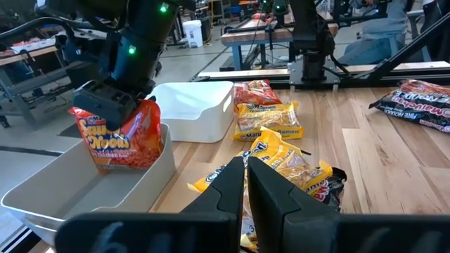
Need the left-right offset of the red-orange packet at x=125, y=150 wrt the fingertips. (Unit: millimetres) Digits only. Count right as positive.
-169
To grab the yellow ramen packet at x=274, y=117, do I steer left or right?
right
How deep is the red-orange packet at x=125, y=150 relative to the fingertips, in the gripper's pointing direction? (Unit: millimetres) Digits only.
225
Please estimate how far the yellow ramen packet at x=274, y=117 lies ahead of the gripper tips along its pointing axis. (Unit: millimetres) Digits only.
326
